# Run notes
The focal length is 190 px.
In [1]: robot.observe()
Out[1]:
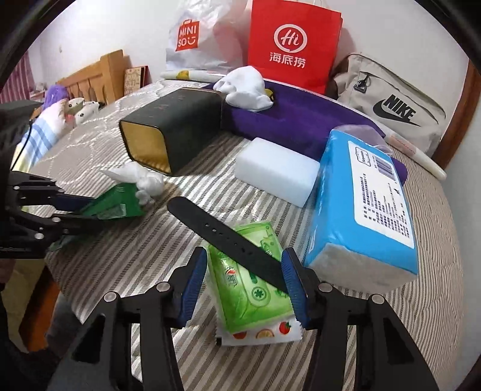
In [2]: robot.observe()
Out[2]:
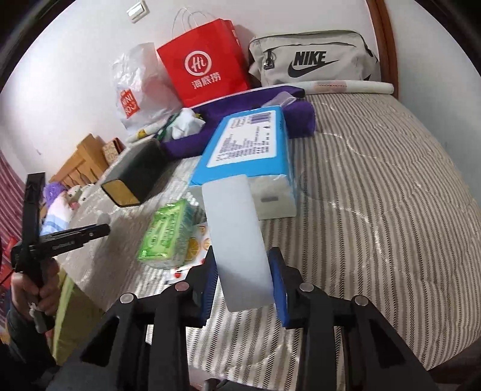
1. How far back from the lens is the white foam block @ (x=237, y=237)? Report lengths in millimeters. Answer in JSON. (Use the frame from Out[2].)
{"result_mm": 108}
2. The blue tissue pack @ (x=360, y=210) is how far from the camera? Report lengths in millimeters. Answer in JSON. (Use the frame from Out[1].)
{"result_mm": 108}
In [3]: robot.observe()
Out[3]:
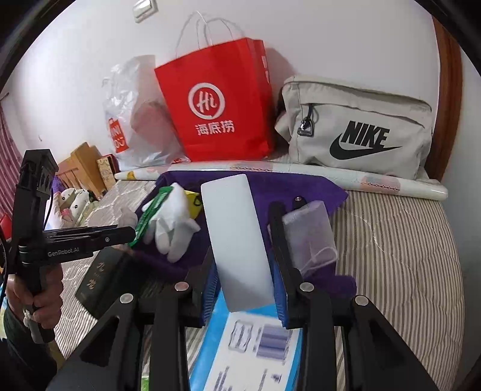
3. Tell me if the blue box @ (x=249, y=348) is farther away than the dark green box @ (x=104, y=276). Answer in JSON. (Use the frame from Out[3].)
{"result": false}
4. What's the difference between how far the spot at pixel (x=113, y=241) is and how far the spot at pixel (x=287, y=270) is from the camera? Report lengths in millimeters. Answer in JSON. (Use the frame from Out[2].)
{"result_mm": 152}
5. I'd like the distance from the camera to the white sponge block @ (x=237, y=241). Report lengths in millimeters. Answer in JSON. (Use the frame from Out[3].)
{"result_mm": 108}
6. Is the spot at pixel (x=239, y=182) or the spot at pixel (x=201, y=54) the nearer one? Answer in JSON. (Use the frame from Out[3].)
{"result": "spot at pixel (x=239, y=182)"}
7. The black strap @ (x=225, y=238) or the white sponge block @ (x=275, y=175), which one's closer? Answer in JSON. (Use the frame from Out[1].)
{"result": "black strap"}
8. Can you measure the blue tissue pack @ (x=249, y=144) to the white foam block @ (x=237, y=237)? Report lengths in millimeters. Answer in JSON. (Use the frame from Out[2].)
{"result_mm": 100}
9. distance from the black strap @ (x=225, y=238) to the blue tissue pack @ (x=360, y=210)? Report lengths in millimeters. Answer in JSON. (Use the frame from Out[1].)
{"result_mm": 95}
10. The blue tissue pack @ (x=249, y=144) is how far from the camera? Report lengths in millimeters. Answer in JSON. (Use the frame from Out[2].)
{"result_mm": 171}
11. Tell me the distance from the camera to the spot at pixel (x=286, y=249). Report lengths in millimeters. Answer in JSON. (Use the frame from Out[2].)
{"result_mm": 156}
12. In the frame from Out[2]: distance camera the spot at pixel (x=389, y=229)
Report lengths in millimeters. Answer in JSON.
{"result_mm": 132}
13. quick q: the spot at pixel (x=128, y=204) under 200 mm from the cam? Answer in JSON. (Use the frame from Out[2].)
{"result": false}
